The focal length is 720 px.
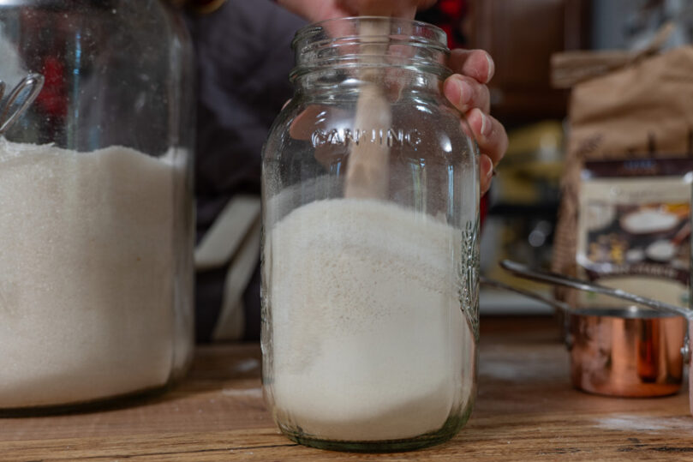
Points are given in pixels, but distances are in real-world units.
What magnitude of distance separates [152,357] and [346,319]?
21cm

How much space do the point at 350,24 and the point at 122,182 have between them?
0.68ft

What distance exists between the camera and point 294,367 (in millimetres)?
423

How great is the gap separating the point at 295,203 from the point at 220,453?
0.50 ft

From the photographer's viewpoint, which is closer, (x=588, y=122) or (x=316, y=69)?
(x=316, y=69)

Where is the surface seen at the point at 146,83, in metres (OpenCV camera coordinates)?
(-0.16, -0.11, 0.58)

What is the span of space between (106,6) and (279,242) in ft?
0.83

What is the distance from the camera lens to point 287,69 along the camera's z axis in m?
0.94

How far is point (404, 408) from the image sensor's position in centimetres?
40

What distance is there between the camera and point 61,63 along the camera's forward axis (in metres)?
0.52

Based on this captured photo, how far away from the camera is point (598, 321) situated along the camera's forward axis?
1.88 feet

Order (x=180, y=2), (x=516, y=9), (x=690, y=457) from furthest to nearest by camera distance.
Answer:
(x=516, y=9)
(x=180, y=2)
(x=690, y=457)

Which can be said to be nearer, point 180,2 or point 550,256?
point 180,2

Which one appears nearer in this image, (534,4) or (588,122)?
(588,122)

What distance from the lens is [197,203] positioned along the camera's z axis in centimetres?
94

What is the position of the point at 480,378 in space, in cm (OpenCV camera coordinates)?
(12, 13, 65)

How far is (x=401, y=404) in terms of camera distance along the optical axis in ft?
1.31

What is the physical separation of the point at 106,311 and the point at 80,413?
0.08 meters

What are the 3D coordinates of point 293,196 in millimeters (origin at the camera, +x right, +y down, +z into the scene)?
(-32, -20, 437)

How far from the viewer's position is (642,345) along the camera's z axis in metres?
0.56

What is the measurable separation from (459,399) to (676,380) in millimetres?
241

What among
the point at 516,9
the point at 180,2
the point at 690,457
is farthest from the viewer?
the point at 516,9

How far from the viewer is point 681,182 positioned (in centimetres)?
87
